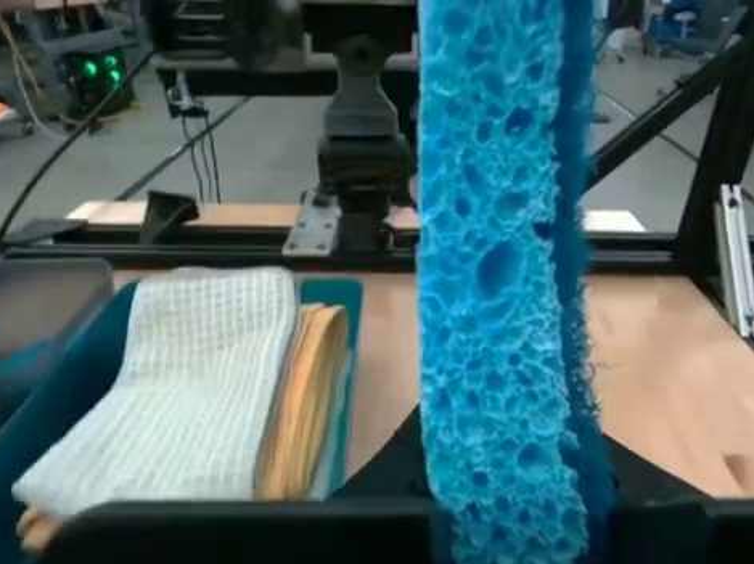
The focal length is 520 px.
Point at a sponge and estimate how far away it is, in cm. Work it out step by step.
Pixel: (516, 460)
Edge pixels: (419, 291), (580, 284)
Size in the image = sqrt((580 - 419)^2 + (291 - 284)^2) = 161 px
Physical size ≈ 1.9 cm
Distance = focal length * physical size / size in the image = 520 * 1.9 / 161 = 6.1 cm
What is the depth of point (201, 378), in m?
0.31
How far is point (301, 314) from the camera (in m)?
0.37
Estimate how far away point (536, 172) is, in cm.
6.1
